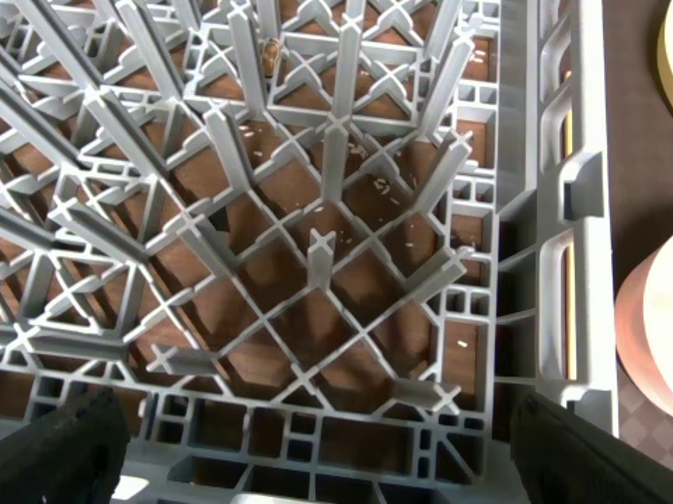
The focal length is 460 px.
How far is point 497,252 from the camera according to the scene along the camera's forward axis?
0.266 meters

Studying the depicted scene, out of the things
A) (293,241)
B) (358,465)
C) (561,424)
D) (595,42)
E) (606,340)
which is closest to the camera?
(561,424)

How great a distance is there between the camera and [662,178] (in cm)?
29.5

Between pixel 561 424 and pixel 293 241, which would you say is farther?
pixel 293 241

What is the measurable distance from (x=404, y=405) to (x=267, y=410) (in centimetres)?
7.4

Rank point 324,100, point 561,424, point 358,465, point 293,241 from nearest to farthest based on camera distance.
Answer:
point 561,424 → point 358,465 → point 293,241 → point 324,100

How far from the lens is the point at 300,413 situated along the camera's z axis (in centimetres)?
24.3

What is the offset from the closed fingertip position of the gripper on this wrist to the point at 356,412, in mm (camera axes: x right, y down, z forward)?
(15, 53, 151)

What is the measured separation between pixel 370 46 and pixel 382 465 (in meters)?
0.253

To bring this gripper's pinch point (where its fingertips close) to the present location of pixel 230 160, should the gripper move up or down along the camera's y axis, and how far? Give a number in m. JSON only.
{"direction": "up", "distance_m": 0.082}

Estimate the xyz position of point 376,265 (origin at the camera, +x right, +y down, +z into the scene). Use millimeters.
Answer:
(23, 8, 269)

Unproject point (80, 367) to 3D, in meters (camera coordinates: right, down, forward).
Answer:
(-0.139, 0.063, 0.240)

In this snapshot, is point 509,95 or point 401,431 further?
point 509,95

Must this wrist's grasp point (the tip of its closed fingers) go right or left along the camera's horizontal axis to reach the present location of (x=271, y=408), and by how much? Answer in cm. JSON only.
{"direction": "left", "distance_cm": 3.0}

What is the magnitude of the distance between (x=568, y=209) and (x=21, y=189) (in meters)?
0.297

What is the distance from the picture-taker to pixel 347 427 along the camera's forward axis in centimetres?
24.5

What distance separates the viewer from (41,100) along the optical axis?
0.279 metres

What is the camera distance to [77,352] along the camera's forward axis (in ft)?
0.759

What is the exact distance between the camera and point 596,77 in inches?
7.80

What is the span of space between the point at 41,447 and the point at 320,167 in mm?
234

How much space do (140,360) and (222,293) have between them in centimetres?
5.8

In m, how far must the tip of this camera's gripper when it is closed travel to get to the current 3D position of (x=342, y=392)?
0.160

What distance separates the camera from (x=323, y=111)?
0.293m

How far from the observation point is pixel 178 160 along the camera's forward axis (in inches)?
10.79

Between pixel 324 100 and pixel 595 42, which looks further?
pixel 324 100

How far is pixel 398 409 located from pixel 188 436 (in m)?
0.112

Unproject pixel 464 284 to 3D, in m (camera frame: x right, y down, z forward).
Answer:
(0.073, 0.019, 0.264)
